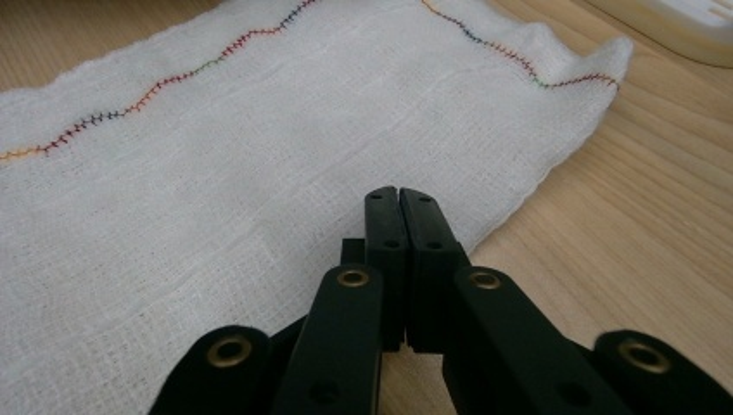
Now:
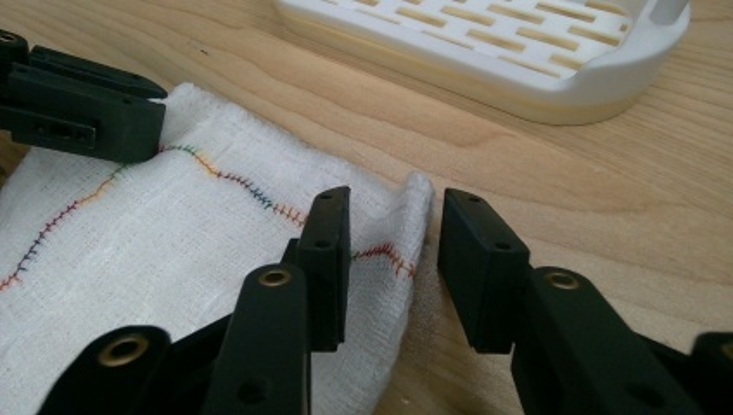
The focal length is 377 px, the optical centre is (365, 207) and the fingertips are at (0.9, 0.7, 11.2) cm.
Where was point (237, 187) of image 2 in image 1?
[453, 26]
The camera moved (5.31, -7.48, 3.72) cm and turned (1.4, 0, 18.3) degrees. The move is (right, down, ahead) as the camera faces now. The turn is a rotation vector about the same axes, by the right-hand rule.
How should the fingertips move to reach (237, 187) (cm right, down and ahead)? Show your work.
Same point in image 1: (453, 26)
Lens distortion: small
Corrected for the turn = (453, 26) rotated by (-1.4, 0, -18.3) degrees = (393, 19)
Parallax in y = 19 - 187 = -168 px
Pixels from centre = 19 - 207 = -188 px
Depth = (focal length * move down - pixels from centre * move ahead) / parallax = (377 * (-7.48) - (-188) * 3.72) / (-168) = (-2819.96 - (-699.36)) / (-168) = -2120.6 / (-168) = 12.6 cm
Right of the camera = (x - centre x) * depth / focal length = (237 - 365) * 12.6 / 377 = -4.3 cm
Down from the camera = (y - centre y) * depth / focal length = (187 - 207) * 12.6 / 377 = -0.7 cm
From the fingertips = (right, down, depth) - fingertips = (-4.3, -0.7, 12.6) - (0.9, 0.7, 11.2) = (-5.2, -1.4, 1.4) cm
Between the fingers? no
